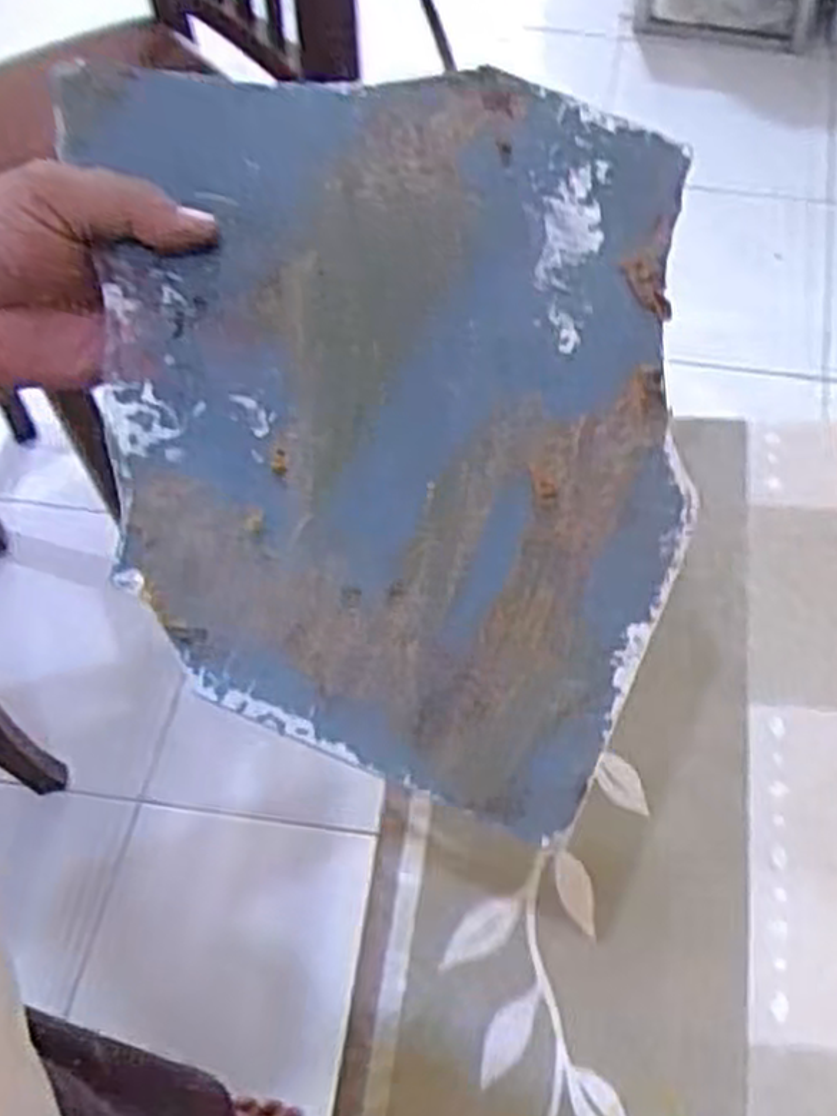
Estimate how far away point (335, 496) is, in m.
0.391
